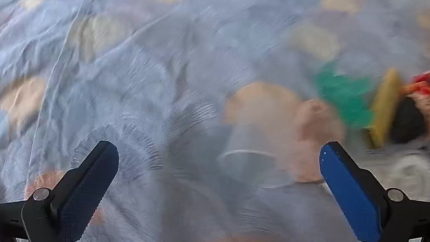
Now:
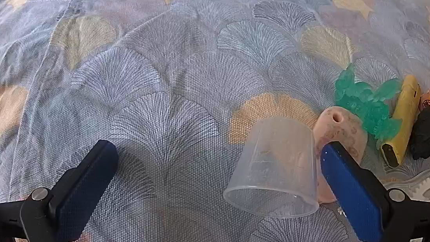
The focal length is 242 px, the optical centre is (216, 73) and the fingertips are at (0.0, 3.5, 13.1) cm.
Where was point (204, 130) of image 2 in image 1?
[204, 112]
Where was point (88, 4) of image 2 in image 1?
[99, 6]
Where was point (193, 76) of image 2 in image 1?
[193, 68]
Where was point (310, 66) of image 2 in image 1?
[297, 59]
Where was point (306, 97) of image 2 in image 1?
[293, 86]
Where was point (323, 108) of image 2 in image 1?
[307, 97]
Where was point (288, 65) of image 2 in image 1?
[278, 58]
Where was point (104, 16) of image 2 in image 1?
[115, 16]
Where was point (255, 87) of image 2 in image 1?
[247, 77]
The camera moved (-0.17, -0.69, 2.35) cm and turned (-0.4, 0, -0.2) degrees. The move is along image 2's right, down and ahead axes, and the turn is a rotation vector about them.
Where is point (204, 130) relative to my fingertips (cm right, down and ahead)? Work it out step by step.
Match in image 1: (204, 112)
Lens distortion: small
Without the rotation = (204, 112) rotated by (0.4, 0, 0.2) degrees = (204, 110)
Disparity in y = 110 - 130 = -20 px
Pixels from centre = 110 - 73 = 37 px
Depth = (focal length * move down - pixels from centre * move ahead) / disparity = (242 * (-0.69) - 37 * 2.35) / (-20) = (-166.98 - 86.95) / (-20) = -253.93 / (-20) = 12.7 cm
Right of the camera = (x - centre x) * depth / focal length = (204 - 216) * 12.7 / 242 = -0.6 cm
Down from the camera = (y - centre y) * depth / focal length = (130 - 73) * 12.7 / 242 = 3.0 cm
Offset = (right, down, depth) - fingertips = (-0.6, 3.0, 12.7) - (0.0, 3.5, 13.1) = (-0.6, -0.5, -0.4) cm
Would closing now pinch that exact spot? yes
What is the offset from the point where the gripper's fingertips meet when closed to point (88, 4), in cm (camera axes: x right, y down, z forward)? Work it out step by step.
Match in image 1: (99, 6)
Lens distortion: too large to triangulate
Depth ≈ 18.0 cm
Right of the camera ≈ -10.9 cm
Down from the camera ≈ -5.9 cm
Offset = (right, down, depth) - fingertips = (-10.9, -5.9, 18.0) - (0.0, 3.5, 13.1) = (-10.9, -9.4, 4.9) cm
Would closing now pinch that exact spot? no
